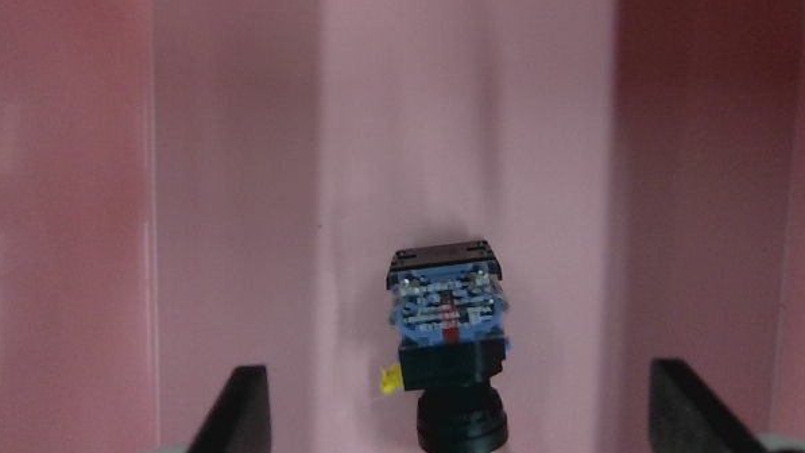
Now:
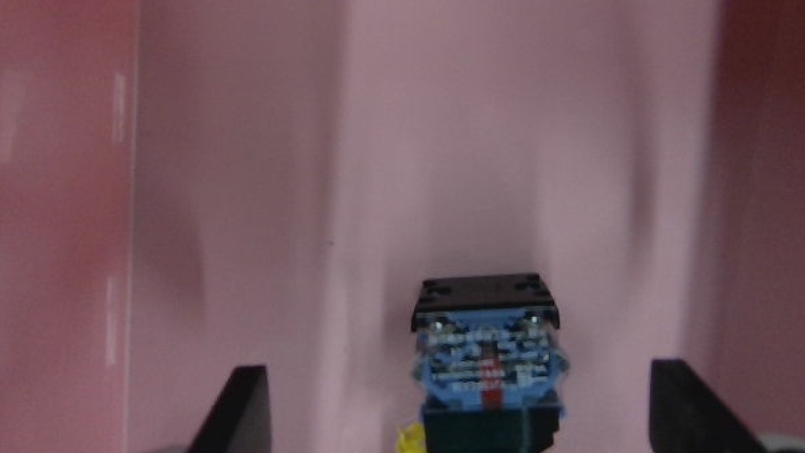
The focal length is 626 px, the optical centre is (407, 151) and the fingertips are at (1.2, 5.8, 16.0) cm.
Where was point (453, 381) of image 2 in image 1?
[420, 323]
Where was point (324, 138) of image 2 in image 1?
[309, 140]
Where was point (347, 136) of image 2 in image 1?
[328, 138]
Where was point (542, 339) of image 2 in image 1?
[487, 286]
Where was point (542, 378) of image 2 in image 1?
[488, 316]
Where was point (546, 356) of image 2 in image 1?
[491, 299]
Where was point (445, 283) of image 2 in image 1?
[412, 252]
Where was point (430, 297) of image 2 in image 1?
[400, 261]
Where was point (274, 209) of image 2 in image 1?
[271, 201]
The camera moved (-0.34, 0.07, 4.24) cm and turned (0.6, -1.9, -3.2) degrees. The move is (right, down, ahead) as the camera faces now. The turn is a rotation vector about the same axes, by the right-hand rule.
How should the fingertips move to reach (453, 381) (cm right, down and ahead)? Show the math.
In image 1: (420, 323)
Lens distortion: small
Without the rotation = (420, 323) rotated by (-0.6, 1.9, 3.2) degrees = (431, 331)
Parallax in y = 331 - 381 = -50 px
Pixels from centre = 331 - 151 = 180 px
Depth = (focal length × move down - pixels from centre × move ahead) / parallax = (626 × 0.07 - 180 × 4.24) / (-50) = (43.82 - 763.2) / (-50) = -719.38 / (-50) = 14.4 cm
Right of the camera = (x - centre x) × depth / focal length = (453 - 407) × 14.4 / 626 = 1.1 cm
Down from the camera = (y - centre y) × depth / focal length = (381 - 151) × 14.4 / 626 = 5.3 cm
From the fingertips = (right, down, depth) - fingertips = (1.1, 5.3, 14.4) - (1.2, 5.8, 16.0) = (-0.1, -0.5, -1.6) cm
Between the fingers? yes
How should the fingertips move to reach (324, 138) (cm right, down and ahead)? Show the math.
In image 1: (309, 140)
Lens distortion: small
Without the rotation = (309, 140) rotated by (-0.6, 1.9, 3.2) degrees = (331, 142)
Parallax in x = 331 - 324 = 7 px, too small to triangulate
Estimated depth ≈ 17.3 cm
Right of the camera = (x - centre x) × depth / focal length = (324 - 407) × 17.3 / 626 = -2.3 cm
Down from the camera = (y - centre y) × depth / focal length = (138 - 151) × 17.3 / 626 = -0.4 cm
From the fingertips = (right, down, depth) - fingertips = (-2.3, -0.4, 17.3) - (1.2, 5.8, 16.0) = (-3.5, -6.2, 1.3) cm
Between the fingers? no
